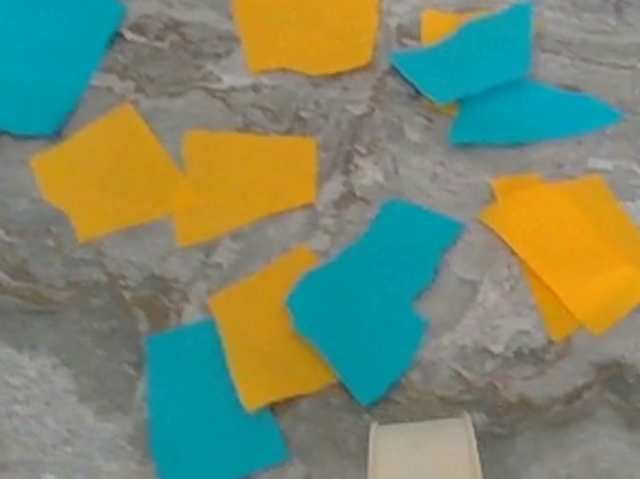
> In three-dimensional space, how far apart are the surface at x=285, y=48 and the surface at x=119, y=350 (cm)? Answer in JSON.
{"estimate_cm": 14.3}
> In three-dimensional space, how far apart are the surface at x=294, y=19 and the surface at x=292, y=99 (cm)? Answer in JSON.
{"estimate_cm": 4.5}
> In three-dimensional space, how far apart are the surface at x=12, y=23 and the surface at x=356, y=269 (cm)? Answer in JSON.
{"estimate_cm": 19.4}
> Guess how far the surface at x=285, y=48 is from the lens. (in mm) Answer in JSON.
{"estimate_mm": 368}
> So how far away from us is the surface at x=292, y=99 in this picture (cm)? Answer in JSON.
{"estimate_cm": 35.4}
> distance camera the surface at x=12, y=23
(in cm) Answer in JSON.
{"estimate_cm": 38.9}
